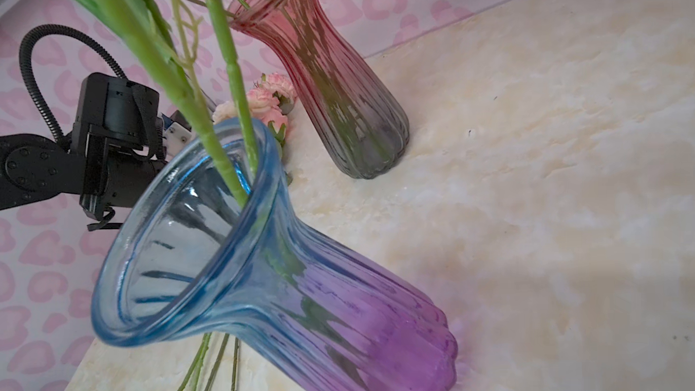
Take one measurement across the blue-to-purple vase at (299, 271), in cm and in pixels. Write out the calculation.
Physical span: about 21.3 cm
Edge pixels: (130, 214), (448, 322)
Apparent span = sqrt((448 - 130)^2 + (322 - 214)^2) = 336 px
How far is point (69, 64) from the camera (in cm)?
68.4
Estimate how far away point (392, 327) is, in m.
0.20
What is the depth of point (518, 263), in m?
0.28
